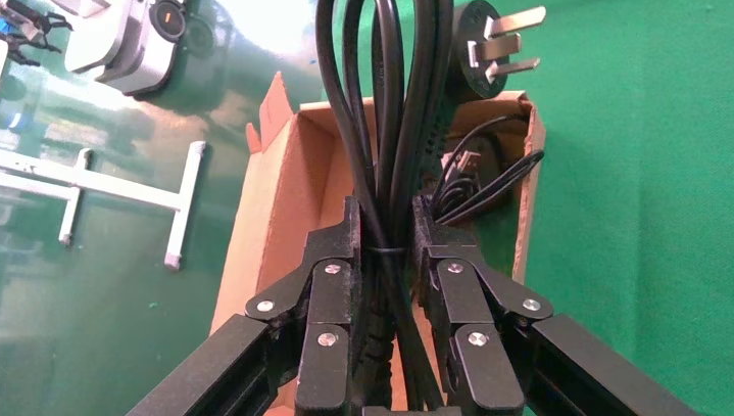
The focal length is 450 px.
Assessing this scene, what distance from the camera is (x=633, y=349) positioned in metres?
0.26

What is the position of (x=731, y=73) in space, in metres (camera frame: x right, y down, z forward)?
(0.210, -0.078, 0.258)

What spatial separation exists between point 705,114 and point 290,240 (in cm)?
30.4

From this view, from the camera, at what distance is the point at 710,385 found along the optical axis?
0.24m

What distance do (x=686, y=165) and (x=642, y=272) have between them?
68 millimetres

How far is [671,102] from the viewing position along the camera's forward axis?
271 mm

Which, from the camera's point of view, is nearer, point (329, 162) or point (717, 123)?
point (717, 123)

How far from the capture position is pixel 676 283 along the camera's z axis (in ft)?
0.82

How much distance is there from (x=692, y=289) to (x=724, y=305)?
0.01 meters

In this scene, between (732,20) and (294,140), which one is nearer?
(732,20)

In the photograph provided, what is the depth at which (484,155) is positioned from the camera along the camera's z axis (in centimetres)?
30.9

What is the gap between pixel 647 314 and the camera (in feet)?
0.84

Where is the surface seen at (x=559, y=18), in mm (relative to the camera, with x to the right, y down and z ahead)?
(138, -135, 318)

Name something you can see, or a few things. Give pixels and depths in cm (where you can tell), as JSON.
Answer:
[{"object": "power cord", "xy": [391, 132]}, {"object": "mouse", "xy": [496, 152], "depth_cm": 31.1}]

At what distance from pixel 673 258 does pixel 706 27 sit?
5.56 inches

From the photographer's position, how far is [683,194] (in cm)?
25.8

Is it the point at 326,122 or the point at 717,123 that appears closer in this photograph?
the point at 717,123

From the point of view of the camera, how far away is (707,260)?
0.25 metres
